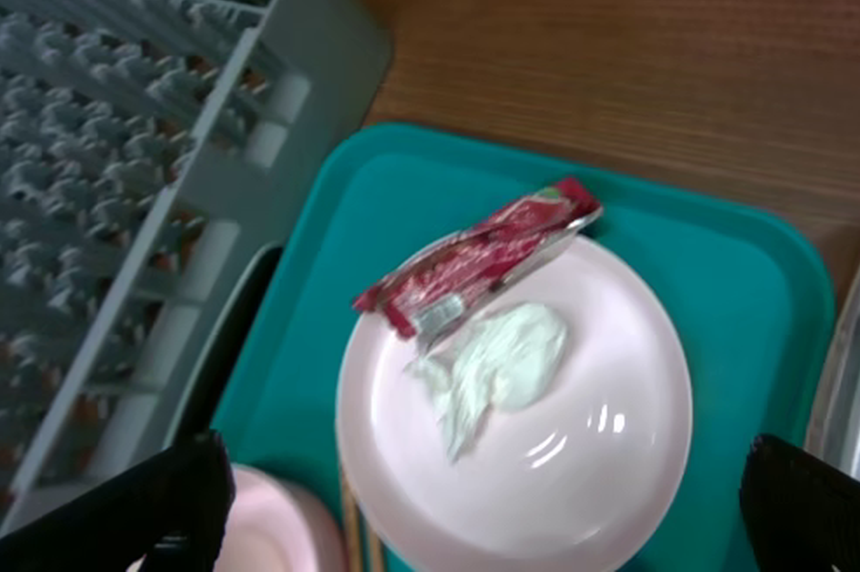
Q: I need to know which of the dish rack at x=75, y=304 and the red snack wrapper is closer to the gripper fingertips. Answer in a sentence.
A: I'd say the red snack wrapper.
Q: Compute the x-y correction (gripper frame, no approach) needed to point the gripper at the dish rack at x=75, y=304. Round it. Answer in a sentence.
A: Shift 29cm to the left and 13cm down.
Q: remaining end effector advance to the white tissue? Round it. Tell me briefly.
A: Approx. 16cm.
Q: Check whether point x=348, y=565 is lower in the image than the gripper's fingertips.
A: Yes.
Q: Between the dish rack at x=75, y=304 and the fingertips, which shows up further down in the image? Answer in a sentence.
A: The fingertips are further down in the image.
